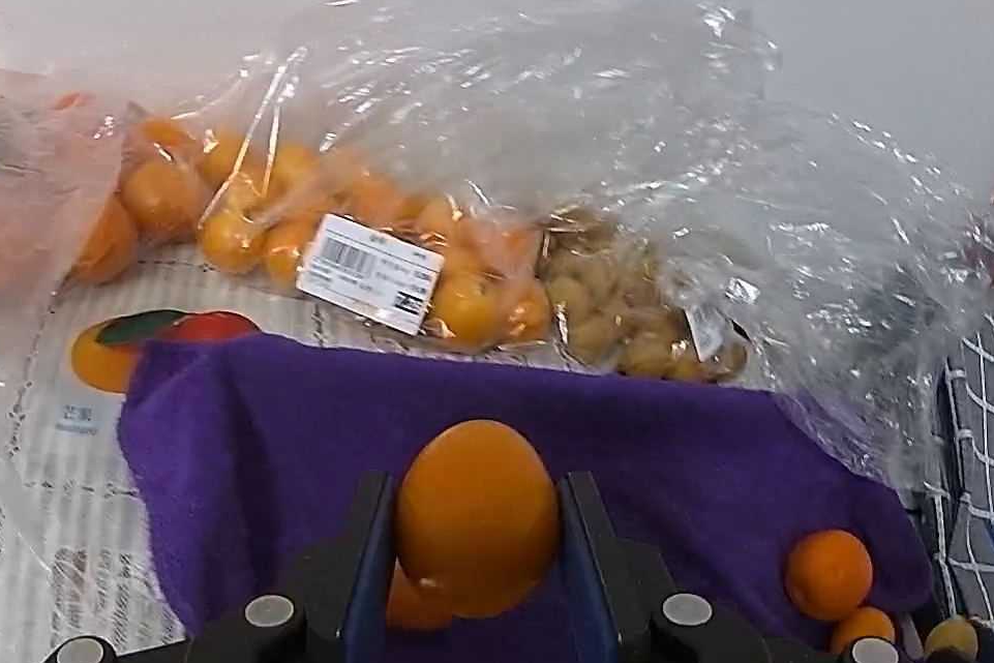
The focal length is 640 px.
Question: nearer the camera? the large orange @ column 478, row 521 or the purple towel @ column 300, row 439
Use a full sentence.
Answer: From the camera's viewpoint, the closer of the large orange @ column 478, row 521 and the purple towel @ column 300, row 439 is the large orange.

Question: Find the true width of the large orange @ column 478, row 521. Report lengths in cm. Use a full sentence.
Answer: Side to side, the width of the large orange @ column 478, row 521 is about 2.8 centimetres.

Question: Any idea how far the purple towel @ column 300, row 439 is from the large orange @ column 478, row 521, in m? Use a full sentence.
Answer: A string stretched from the purple towel @ column 300, row 439 to the large orange @ column 478, row 521 would measure 0.126 metres.

